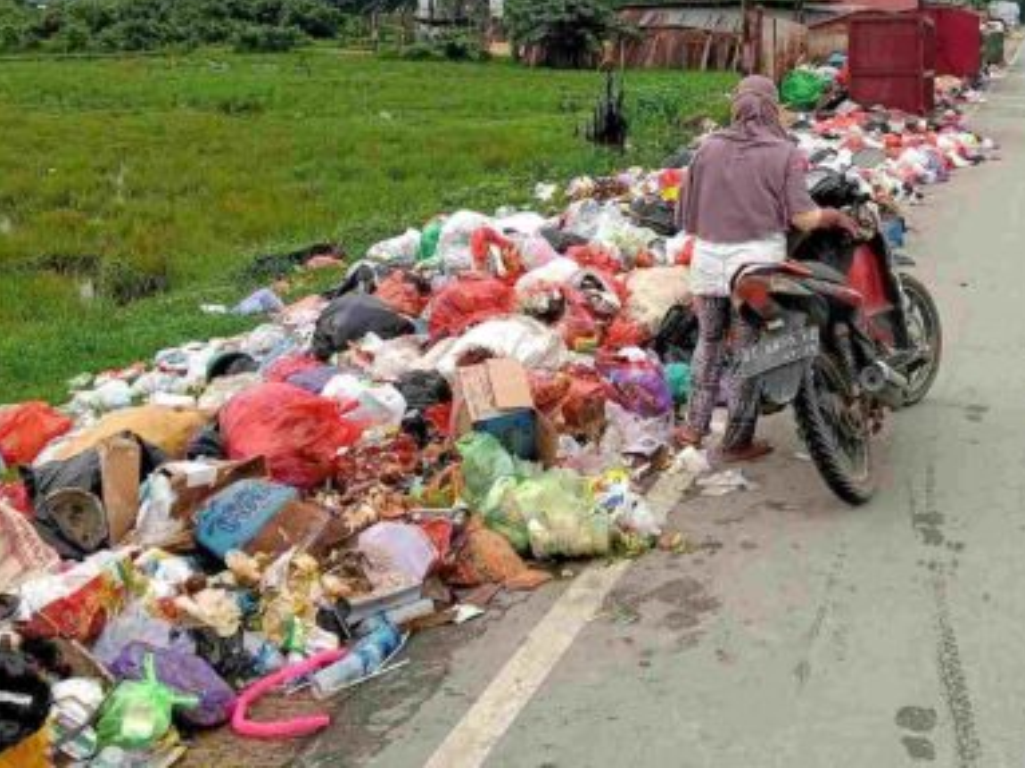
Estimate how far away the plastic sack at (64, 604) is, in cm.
417.2
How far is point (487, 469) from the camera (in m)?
5.445
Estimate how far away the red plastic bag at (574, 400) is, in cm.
631.6
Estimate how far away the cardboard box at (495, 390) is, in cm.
597.3
